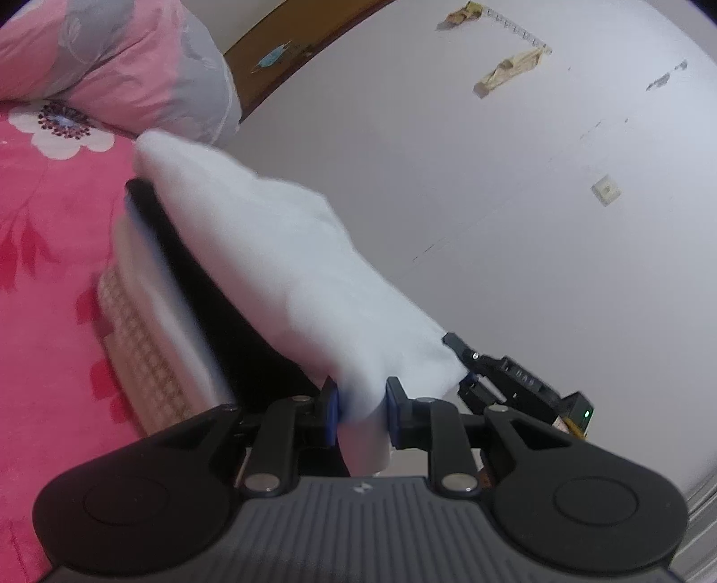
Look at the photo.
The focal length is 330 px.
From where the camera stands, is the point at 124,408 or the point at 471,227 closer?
point at 124,408

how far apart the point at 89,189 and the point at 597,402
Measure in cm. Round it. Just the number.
144

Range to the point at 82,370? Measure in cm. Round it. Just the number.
24

